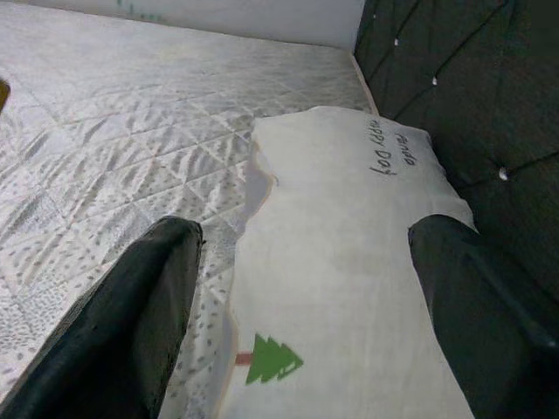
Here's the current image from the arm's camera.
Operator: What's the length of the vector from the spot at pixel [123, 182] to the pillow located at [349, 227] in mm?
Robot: 416
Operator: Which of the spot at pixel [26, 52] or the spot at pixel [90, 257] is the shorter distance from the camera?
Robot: spot at pixel [90, 257]
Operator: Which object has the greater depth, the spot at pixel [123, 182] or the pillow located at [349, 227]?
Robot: spot at pixel [123, 182]
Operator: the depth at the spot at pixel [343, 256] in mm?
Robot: 333
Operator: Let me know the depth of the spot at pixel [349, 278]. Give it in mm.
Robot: 316
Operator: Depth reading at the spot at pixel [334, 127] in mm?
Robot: 518
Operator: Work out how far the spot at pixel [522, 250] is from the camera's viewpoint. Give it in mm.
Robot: 399
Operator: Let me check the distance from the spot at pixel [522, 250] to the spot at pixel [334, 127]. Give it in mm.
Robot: 283
